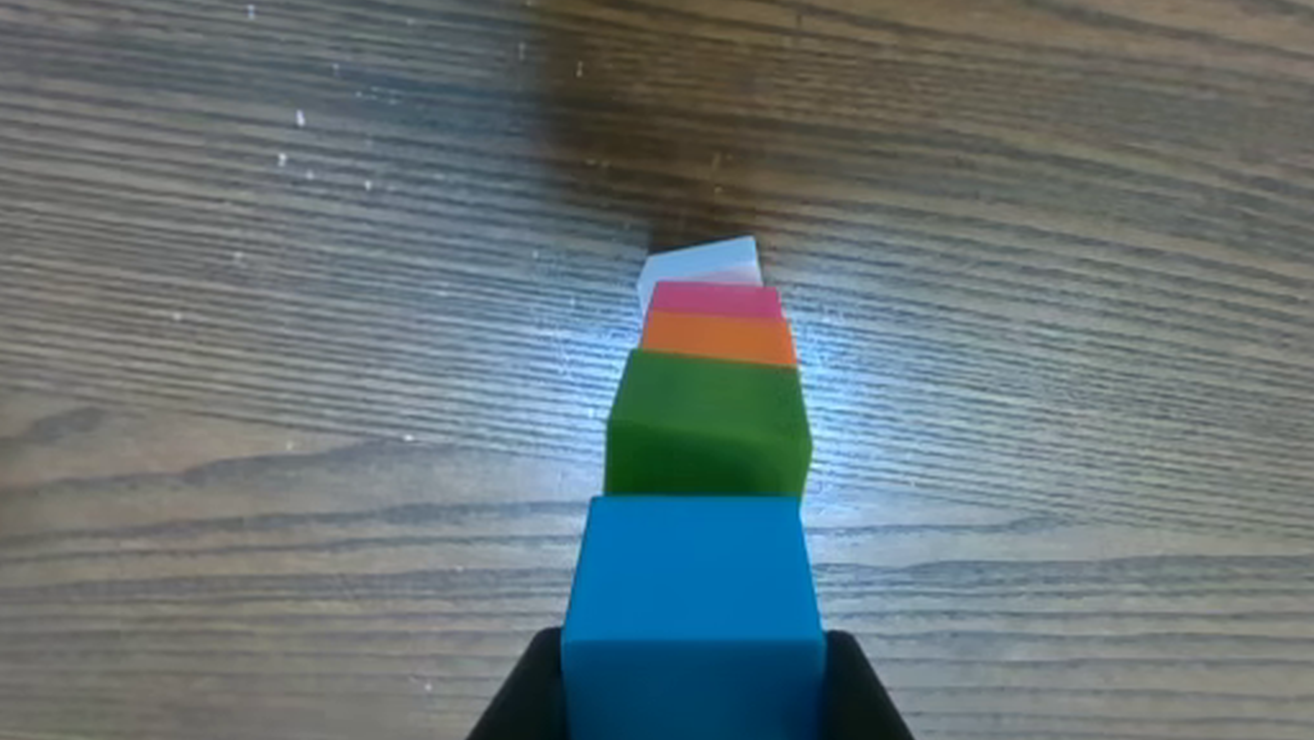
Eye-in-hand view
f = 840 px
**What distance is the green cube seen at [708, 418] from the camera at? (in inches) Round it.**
4

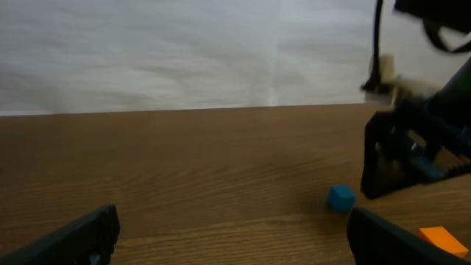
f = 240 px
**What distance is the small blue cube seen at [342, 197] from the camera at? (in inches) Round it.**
13

